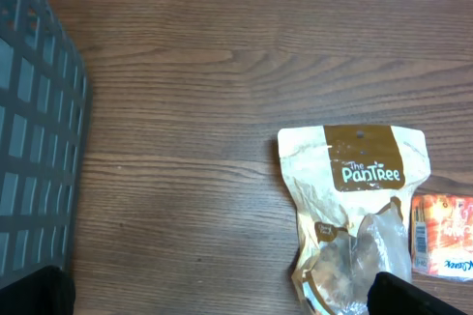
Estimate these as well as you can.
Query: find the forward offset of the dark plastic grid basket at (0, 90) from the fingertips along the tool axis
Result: about 0.108 m
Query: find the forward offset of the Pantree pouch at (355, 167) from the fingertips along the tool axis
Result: about 0.185 m
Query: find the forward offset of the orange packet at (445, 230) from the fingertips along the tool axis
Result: about 0.168 m
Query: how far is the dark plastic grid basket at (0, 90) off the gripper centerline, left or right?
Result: 0.122 m to the left
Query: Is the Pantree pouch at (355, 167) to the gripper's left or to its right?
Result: right
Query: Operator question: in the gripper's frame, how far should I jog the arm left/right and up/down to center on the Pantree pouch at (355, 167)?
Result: 0.123 m to the right, 0.046 m down
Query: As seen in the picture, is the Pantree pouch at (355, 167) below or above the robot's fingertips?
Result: above
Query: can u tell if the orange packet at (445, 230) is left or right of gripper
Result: right
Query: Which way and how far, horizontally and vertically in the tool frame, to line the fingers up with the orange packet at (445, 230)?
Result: 0.213 m to the right, 0.102 m down
